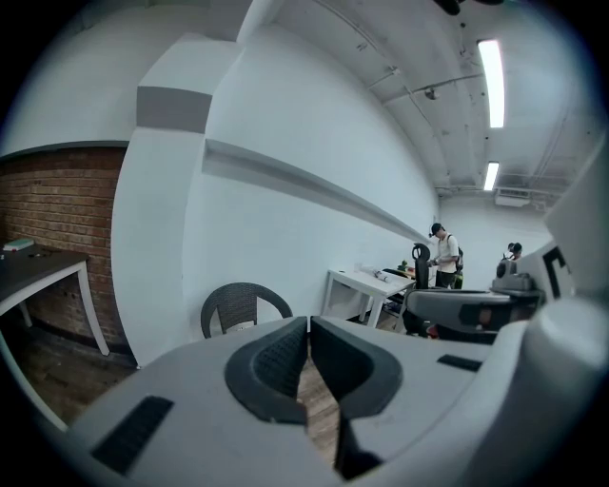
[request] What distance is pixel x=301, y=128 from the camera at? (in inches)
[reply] In this image, the depth of pixel x=301, y=128 is roughly 34.0 inches.
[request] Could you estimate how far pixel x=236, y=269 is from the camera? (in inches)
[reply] The z-distance from the camera to pixel x=236, y=269 is 35.7 inches.
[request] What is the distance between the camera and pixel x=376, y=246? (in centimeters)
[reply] Measured from the camera, pixel x=376, y=246 is 180.5 centimeters away.
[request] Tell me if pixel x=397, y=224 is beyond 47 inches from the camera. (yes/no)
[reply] Yes.
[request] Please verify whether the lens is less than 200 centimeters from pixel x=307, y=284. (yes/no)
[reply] Yes.
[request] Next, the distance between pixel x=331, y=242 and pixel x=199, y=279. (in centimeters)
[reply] The actual distance between pixel x=331, y=242 and pixel x=199, y=279 is close to 110.5 centimeters.
